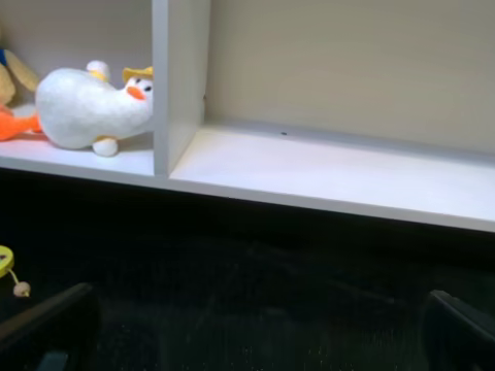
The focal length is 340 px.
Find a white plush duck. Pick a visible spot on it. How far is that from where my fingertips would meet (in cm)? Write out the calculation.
Where the fingertips would meet: at (261, 308), depth ≈ 9.7 cm
White plush duck: at (91, 113), depth ≈ 30.6 cm
Forward = object depth − fingertip depth = 30.6 − 9.7 = 20.9 cm
Right of the fingertips ≈ -15.4 cm
Down from the fingertips ≈ -10.2 cm
Distance = √(forward² + right² + down²) = √(20.9² + (-15.4)² + (-10.2)²) = 27.9 cm
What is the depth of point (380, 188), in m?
0.348
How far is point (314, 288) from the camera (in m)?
0.332
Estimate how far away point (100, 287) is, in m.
0.300
